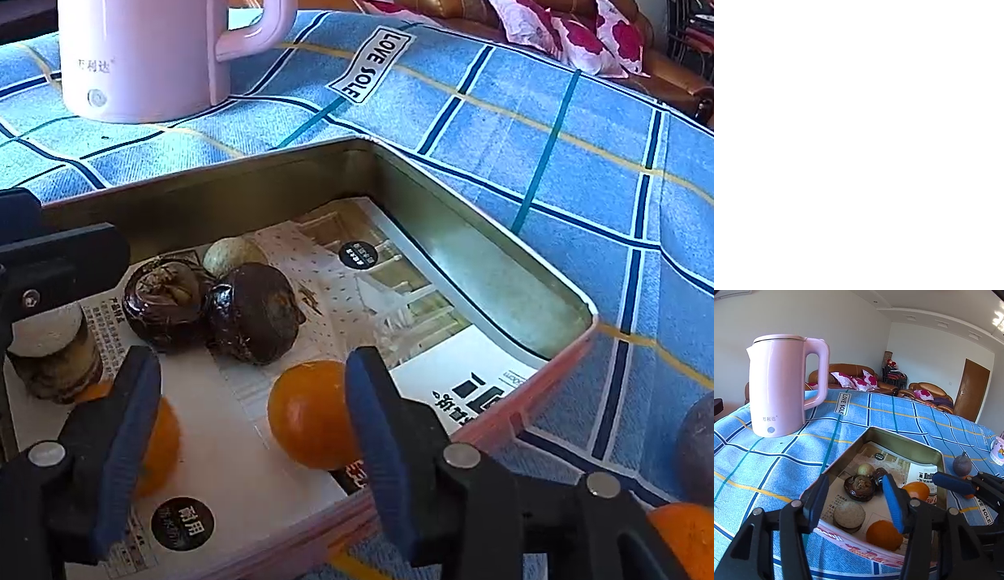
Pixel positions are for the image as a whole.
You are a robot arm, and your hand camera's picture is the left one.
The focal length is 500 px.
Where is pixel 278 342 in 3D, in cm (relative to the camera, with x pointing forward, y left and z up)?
(17.4, 2.7, -1.8)

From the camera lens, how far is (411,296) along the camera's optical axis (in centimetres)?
22.6

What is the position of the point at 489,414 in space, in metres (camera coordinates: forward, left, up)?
(0.130, -0.037, -0.034)

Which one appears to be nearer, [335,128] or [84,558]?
[84,558]

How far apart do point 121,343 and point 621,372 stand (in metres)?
0.217

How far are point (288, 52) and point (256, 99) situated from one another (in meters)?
0.072

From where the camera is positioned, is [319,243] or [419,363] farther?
[319,243]

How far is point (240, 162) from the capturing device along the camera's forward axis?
20.5 centimetres

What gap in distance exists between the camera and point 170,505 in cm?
13.7

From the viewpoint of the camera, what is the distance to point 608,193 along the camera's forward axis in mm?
304

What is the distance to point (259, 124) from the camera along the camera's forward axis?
0.325m

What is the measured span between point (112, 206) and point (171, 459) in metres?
0.104

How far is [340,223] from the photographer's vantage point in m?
0.252

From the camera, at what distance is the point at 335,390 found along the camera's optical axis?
145 millimetres

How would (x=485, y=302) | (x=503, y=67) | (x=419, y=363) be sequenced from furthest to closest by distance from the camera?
1. (x=503, y=67)
2. (x=485, y=302)
3. (x=419, y=363)

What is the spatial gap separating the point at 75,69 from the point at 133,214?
0.200 m

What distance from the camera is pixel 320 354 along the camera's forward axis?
0.194m

